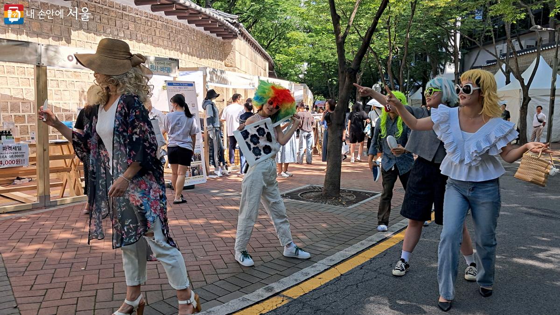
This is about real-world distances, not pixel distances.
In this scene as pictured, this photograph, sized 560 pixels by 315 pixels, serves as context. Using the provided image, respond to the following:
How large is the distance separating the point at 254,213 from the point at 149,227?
1.50 metres

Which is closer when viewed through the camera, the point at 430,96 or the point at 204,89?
the point at 430,96

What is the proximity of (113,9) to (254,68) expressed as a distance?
11.8 m

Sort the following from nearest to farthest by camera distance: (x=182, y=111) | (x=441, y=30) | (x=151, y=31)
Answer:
(x=182, y=111) → (x=151, y=31) → (x=441, y=30)

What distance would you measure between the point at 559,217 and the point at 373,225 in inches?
114

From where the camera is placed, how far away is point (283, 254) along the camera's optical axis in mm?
4633

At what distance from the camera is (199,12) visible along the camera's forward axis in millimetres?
12719

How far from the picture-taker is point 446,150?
138 inches

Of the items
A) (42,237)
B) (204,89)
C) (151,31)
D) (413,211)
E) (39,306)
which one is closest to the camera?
(39,306)

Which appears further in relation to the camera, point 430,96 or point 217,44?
point 217,44

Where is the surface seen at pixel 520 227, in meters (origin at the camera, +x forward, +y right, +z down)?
(5.86, 3.18, 0.93)

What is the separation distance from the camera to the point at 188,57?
47.9ft

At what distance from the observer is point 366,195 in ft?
26.3

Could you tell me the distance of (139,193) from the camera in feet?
9.69

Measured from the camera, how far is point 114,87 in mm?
2979

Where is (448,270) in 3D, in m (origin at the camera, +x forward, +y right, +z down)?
(3.43, 1.31, 0.87)

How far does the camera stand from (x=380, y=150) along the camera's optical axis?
5723 mm

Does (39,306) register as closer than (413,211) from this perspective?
Yes

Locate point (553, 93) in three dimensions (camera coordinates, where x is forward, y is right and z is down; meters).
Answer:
(18.22, 11.23, -2.63)

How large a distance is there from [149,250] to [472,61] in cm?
3693

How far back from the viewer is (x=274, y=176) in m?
4.39

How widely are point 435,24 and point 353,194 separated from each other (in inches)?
745

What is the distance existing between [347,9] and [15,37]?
1302cm
